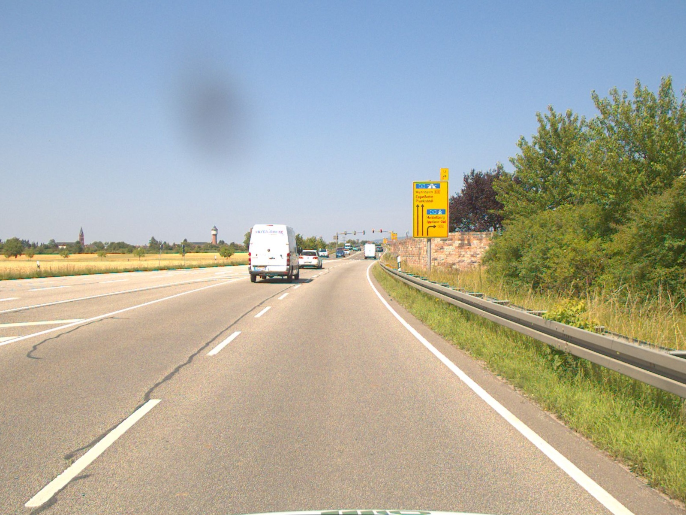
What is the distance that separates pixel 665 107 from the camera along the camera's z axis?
1981 cm

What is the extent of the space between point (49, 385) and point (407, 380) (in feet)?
13.6

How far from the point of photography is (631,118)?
67.7ft

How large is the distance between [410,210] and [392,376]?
28.8 metres

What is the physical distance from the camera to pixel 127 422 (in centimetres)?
615

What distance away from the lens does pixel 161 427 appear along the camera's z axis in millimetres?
6058

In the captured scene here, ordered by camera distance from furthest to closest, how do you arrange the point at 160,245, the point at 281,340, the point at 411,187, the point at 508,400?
the point at 160,245
the point at 411,187
the point at 281,340
the point at 508,400

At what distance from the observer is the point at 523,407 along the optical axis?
7.00 m

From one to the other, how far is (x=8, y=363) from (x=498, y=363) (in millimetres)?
6614

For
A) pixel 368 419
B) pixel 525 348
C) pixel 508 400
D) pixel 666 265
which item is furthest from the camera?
pixel 666 265

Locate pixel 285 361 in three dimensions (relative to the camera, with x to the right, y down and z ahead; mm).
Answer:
(-823, 1411, 9844)

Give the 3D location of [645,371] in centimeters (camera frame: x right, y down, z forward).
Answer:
(261, 94, 601)

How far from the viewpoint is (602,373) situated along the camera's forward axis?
7.17 metres

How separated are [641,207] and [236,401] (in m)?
12.8

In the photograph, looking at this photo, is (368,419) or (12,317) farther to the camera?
(12,317)

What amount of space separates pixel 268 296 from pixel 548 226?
9.60 m

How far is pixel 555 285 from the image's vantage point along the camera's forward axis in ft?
68.4

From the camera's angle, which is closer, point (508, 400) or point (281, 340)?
point (508, 400)

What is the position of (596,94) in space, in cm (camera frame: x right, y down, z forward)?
(757, -463, 2070)

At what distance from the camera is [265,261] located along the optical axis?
102 feet

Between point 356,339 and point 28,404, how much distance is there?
21.4 ft

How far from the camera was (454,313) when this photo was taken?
14.1 meters

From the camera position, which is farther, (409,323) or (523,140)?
(523,140)
